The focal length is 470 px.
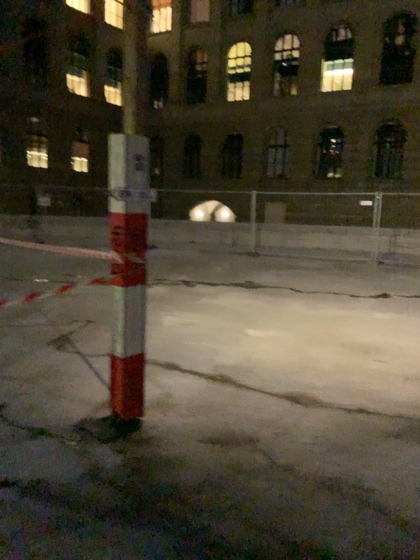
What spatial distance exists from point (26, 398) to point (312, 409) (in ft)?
7.63

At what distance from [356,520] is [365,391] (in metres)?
1.82

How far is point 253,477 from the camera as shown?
8.99 feet

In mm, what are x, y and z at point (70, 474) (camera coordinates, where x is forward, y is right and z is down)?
(2723, -808, 1167)

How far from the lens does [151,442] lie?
3.13 metres

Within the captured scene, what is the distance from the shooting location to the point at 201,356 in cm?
487

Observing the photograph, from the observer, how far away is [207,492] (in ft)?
8.49

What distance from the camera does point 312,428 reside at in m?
3.40

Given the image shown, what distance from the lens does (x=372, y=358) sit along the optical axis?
4754 millimetres

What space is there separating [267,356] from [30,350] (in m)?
2.49

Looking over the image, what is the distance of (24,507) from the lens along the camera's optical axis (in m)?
2.42

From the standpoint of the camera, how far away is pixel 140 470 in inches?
110

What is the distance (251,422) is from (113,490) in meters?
1.23

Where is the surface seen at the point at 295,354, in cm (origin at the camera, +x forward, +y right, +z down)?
(491, 90, 84)

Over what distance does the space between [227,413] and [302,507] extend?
1.23m

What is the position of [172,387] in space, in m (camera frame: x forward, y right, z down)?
(4.11, -0.32, 0.99)

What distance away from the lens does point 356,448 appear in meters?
3.12
